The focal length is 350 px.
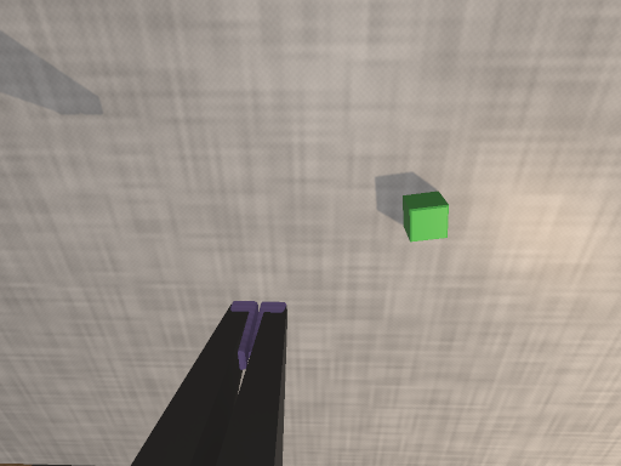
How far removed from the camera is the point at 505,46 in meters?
0.145

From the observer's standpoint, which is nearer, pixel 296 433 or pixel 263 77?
pixel 263 77

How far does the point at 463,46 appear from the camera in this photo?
14.6 cm

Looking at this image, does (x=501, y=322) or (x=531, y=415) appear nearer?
(x=501, y=322)

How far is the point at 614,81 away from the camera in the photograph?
0.495 ft

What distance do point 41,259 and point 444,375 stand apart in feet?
0.873

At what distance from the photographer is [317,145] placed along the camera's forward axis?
0.550 feet

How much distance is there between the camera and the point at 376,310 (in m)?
0.217

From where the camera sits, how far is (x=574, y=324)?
218mm

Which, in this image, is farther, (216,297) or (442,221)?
(216,297)

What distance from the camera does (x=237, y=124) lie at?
0.538 ft

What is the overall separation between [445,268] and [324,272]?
0.069m

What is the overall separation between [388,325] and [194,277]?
0.124m

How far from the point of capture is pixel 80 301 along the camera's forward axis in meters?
0.220

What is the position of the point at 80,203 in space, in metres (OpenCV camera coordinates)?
(-0.122, -0.016, 0.186)

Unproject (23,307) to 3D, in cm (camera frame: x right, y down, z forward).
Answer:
(-18.3, 4.8, 22.4)

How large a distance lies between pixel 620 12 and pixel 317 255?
0.544 ft

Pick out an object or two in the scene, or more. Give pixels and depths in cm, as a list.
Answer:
- cube (425, 216): 16.5 cm
